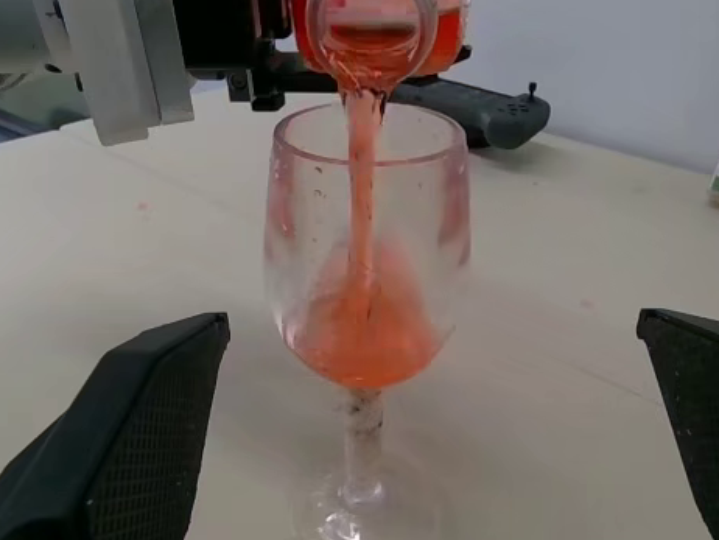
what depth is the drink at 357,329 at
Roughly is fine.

19 cm

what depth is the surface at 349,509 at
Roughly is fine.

27 cm

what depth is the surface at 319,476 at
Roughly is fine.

29 cm

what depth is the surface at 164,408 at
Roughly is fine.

8 cm

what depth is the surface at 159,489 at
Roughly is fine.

7 cm

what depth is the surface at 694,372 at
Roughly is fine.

9 cm

